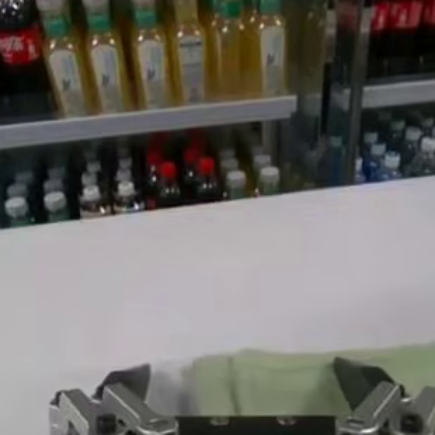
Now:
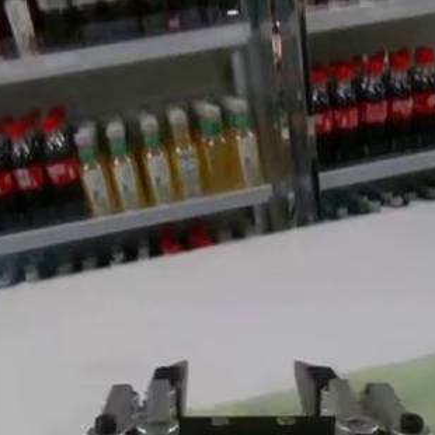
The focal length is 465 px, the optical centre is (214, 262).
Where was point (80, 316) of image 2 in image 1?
[14, 334]
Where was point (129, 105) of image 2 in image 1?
out of view
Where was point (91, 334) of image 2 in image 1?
[30, 388]
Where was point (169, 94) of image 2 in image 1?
out of view
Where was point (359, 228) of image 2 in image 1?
out of view
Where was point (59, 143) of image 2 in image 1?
[15, 6]
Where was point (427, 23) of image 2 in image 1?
out of view
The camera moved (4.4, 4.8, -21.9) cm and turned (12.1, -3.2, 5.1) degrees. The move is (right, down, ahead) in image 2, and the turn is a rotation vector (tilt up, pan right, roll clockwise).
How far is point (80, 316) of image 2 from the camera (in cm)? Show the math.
Match in image 1: (14, 334)
Lens distortion: small
Without the rotation = (14, 334) rotated by (-12.1, 3.2, -5.1) degrees = (45, 454)
Shift in y = 454 − 316 = 138 px
Pixels from centre = 454 − 262 = 192 px
Depth = (focal length × move down − pixels from centre × move ahead) ÷ shift = (465 × 4.8 − 192 × (-21.9)) ÷ 138 = (2232 − (-4204.8)) ÷ 138 = 6436.8 ÷ 138 = 46.6 cm
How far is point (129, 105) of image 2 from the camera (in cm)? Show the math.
Match in image 1: out of view, so can't triangulate
Depth by eye ≈ 132.3 cm
